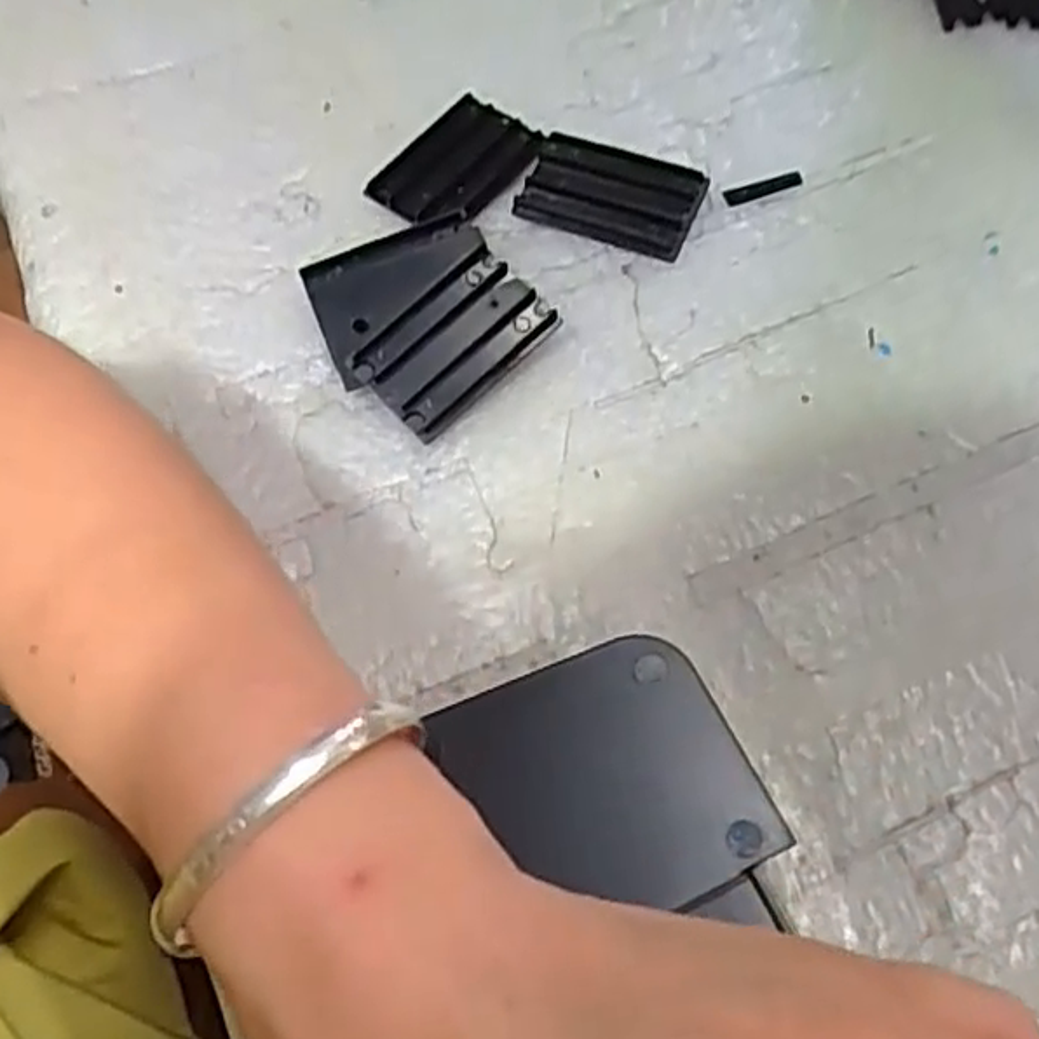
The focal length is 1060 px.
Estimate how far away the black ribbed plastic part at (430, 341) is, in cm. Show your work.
Edges: (307, 265), (453, 422)
True size ≈ 6.5 cm
Size in pixels = √((453 − 307)² + (422 − 265)²) = 214 px
Distance from the camera = focal length × true size ÷ size in pixels = 1060 × 6.5 ÷ 214 = 32.2 cm
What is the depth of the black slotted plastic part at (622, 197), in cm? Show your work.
Edges: (530, 172), (694, 221)
True size ≈ 5.5 cm
Size in pixels = √((694 − 530)² + (221 − 172)²) = 171 px
Distance from the camera = focal length × true size ÷ size in pixels = 1060 × 5.5 ÷ 171 = 34.1 cm
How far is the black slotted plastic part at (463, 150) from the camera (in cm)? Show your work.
Edges: (400, 217), (511, 116)
True size ≈ 5.0 cm
Size in pixels = √((511 − 400)² + (217 − 116)²) = 150 px
Distance from the camera = focal length × true size ÷ size in pixels = 1060 × 5.0 ÷ 150 = 35.3 cm
